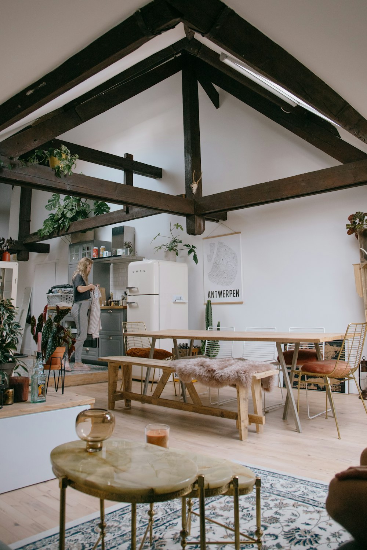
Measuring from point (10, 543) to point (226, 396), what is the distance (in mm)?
3553

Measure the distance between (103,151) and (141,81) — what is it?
3.10m

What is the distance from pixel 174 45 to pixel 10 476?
5021 millimetres

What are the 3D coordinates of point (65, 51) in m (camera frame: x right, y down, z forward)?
(-0.81, -1.53, 2.78)

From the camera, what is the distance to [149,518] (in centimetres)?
175

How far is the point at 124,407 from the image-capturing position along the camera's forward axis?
4.50 metres

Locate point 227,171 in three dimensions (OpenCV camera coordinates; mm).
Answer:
(727, -1719, 6723)

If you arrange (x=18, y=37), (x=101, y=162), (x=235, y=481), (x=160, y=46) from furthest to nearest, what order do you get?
(x=101, y=162)
(x=160, y=46)
(x=18, y=37)
(x=235, y=481)

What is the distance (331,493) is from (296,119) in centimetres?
496

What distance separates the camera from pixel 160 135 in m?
7.88

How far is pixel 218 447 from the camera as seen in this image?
3021mm

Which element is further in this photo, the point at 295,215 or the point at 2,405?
the point at 295,215

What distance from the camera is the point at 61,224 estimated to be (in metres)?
8.16

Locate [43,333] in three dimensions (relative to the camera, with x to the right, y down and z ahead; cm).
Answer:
(-103, 43, 299)

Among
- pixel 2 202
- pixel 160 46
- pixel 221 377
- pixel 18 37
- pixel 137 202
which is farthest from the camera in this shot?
pixel 2 202

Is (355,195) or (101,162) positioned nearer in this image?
(355,195)

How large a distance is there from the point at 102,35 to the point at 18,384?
7.99 ft

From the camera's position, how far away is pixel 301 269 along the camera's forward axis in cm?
580

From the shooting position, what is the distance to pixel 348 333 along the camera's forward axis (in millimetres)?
3766

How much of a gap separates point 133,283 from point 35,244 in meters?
4.44

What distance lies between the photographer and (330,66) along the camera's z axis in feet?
9.80

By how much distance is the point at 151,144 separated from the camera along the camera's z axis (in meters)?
8.02

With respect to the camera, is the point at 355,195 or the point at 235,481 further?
the point at 355,195
